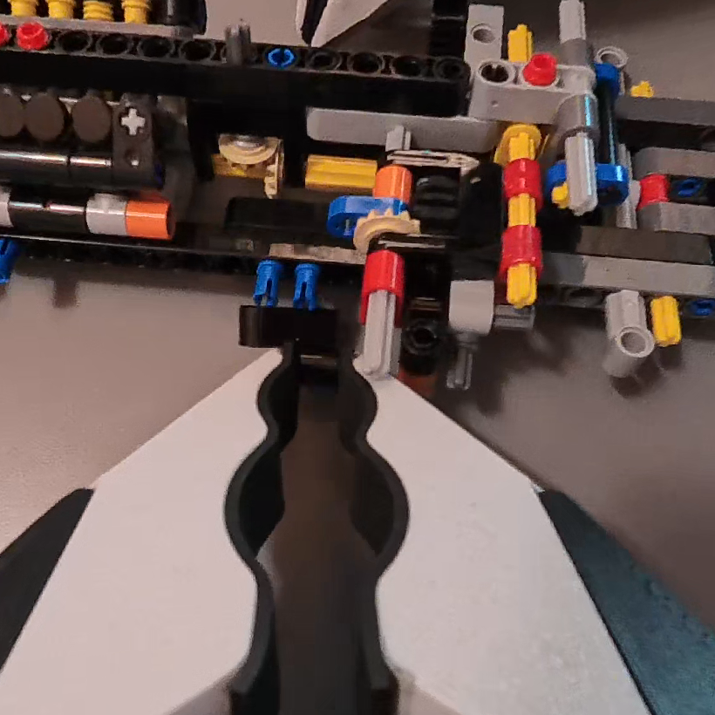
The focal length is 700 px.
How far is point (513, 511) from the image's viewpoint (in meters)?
0.091

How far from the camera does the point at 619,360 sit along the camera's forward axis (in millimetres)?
146

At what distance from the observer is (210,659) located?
2.68 inches

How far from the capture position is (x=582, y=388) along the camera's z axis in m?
0.160

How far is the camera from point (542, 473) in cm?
15.2

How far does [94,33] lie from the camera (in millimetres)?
139

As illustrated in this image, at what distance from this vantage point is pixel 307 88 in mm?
144
